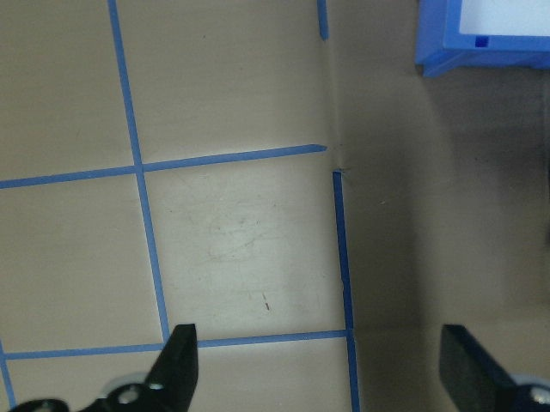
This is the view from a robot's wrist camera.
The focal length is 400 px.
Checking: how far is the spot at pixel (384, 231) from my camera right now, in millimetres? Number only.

485

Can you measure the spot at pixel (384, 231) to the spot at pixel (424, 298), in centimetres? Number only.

9.9

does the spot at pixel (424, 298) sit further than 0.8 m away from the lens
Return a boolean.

false

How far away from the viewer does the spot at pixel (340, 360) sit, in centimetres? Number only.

51.5

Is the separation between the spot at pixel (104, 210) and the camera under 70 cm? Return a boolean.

true

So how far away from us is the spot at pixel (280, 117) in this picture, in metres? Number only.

0.472

